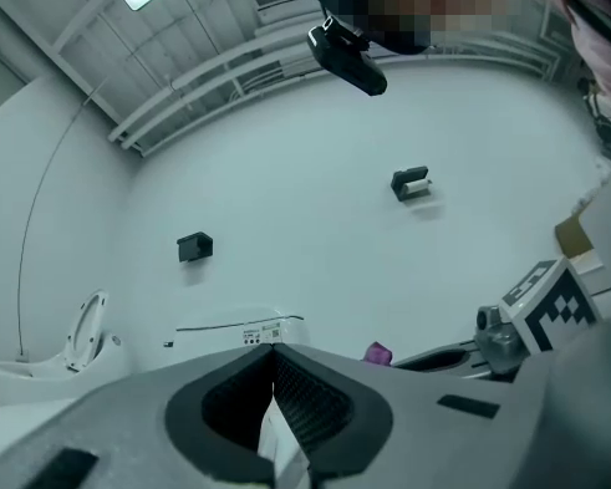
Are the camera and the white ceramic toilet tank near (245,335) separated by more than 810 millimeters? No.
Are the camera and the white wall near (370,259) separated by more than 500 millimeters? Yes.
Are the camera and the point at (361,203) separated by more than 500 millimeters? Yes.
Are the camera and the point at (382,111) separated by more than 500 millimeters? Yes.
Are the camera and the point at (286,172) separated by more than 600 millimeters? Yes.
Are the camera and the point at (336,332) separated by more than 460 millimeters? Yes.
